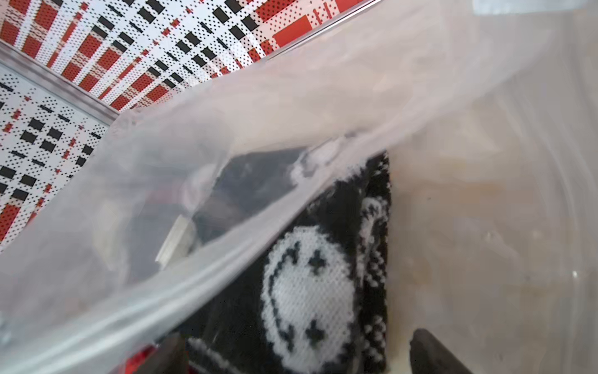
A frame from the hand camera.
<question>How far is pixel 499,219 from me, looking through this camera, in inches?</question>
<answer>6.8 inches</answer>
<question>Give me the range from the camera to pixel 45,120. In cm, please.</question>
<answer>62.2 centimetres</answer>
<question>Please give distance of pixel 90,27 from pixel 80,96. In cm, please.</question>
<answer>23.4 centimetres</answer>
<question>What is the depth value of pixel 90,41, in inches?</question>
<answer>21.0 inches</answer>
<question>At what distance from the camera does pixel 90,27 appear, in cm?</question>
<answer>50.7 centimetres</answer>
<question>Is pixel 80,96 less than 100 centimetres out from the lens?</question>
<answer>yes</answer>
